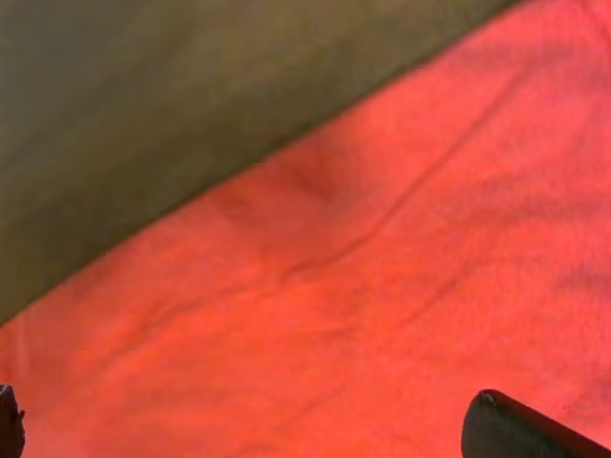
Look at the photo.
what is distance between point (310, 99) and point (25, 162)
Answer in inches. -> Around 7.2 in
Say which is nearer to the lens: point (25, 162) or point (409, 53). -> Point (409, 53)
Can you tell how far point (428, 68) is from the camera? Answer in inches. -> Around 7.3 in
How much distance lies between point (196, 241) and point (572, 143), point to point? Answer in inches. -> Around 6.1 in
